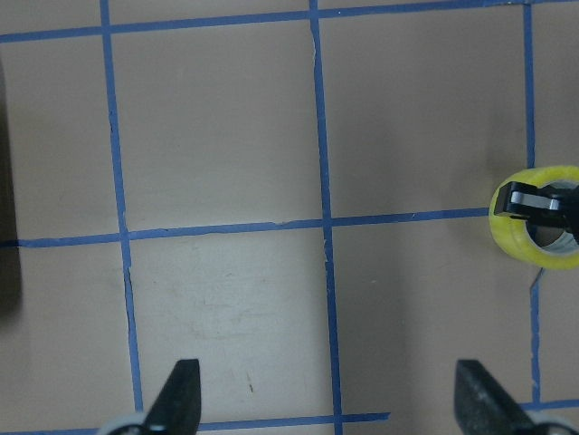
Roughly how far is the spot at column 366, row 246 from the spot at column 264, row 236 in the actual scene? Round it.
My estimate is 12 cm.

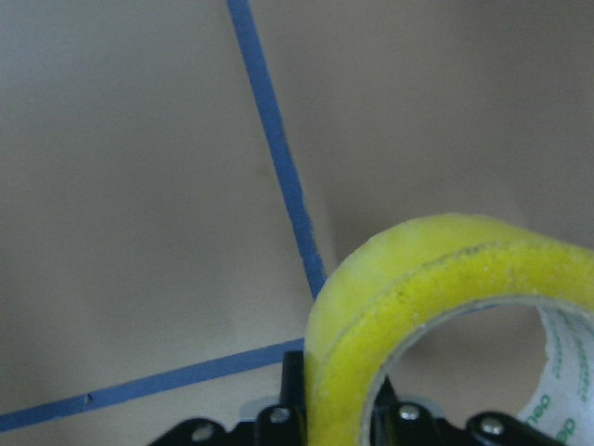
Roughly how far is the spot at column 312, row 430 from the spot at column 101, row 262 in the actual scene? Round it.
My estimate is 15 cm.

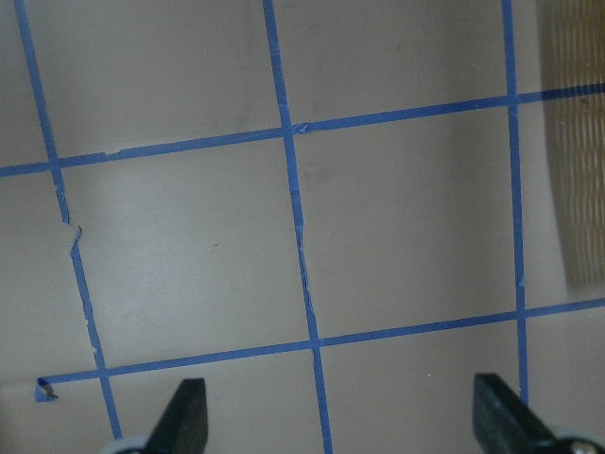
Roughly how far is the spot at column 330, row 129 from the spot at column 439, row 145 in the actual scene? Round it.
My estimate is 12 cm.

